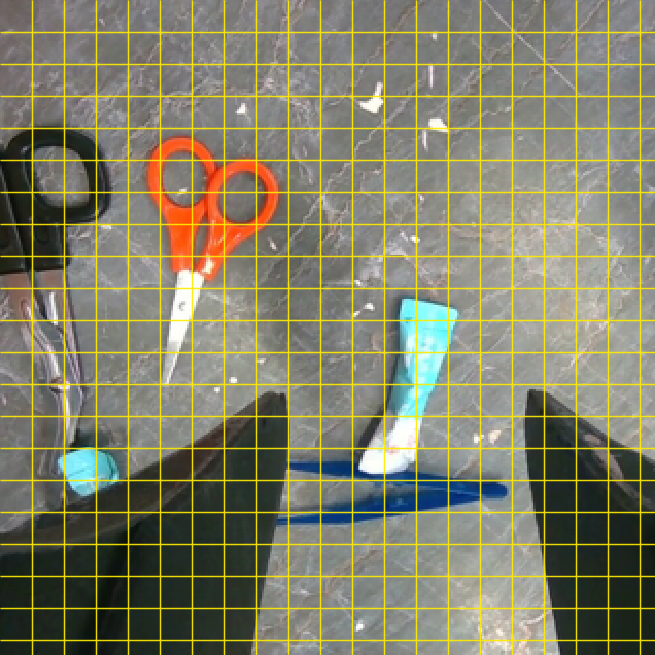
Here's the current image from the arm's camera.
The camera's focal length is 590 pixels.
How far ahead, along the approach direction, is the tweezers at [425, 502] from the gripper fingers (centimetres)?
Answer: 2.2 centimetres
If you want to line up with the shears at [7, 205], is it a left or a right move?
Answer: left
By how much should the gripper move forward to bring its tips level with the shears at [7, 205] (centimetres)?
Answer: 7.9 centimetres
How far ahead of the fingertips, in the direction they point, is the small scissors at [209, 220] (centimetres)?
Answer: 8.2 centimetres
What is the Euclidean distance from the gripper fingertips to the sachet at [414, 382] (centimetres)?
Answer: 8.1 centimetres
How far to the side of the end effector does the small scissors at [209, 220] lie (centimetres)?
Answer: left by 6.9 centimetres
